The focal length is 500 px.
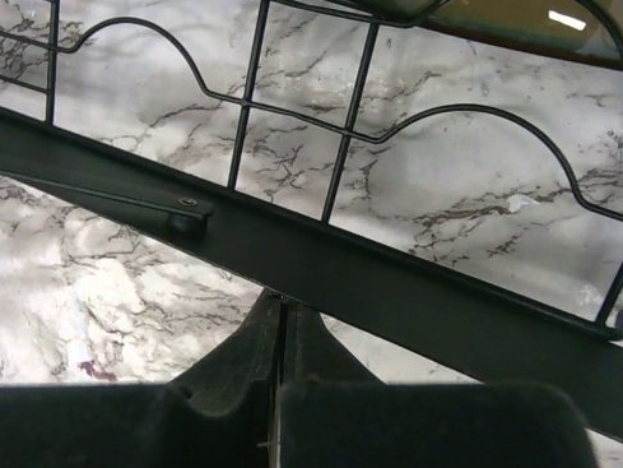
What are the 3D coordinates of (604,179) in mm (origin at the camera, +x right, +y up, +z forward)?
(93, 17, 158)

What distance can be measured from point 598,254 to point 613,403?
0.169 ft

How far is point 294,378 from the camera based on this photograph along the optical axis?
0.080 meters

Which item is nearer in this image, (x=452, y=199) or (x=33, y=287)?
(x=452, y=199)

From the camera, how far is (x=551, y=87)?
0.157 metres

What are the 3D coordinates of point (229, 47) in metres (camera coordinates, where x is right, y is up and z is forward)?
(-0.032, 0.073, 0.195)

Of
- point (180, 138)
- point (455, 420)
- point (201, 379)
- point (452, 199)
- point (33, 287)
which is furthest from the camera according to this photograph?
point (33, 287)

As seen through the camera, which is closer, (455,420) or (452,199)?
(455,420)

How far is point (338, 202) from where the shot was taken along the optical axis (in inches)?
7.64

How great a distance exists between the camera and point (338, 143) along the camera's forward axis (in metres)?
0.188

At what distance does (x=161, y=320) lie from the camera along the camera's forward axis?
9.62 inches

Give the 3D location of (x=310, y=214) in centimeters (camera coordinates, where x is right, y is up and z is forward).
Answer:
(-0.1, 0.8, 20.0)

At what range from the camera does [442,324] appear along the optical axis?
0.484 ft

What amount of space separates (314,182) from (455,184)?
0.054m

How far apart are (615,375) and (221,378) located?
0.125 metres

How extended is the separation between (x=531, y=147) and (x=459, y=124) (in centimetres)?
2.5

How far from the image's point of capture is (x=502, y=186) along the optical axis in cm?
17.0

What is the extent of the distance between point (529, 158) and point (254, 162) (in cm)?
10.3

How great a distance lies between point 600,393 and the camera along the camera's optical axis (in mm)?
135

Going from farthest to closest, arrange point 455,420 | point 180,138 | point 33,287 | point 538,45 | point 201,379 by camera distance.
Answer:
point 33,287 → point 180,138 → point 538,45 → point 201,379 → point 455,420

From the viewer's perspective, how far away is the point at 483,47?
0.162 meters

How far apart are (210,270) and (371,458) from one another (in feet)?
0.661

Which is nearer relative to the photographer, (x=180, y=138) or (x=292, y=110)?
(x=292, y=110)
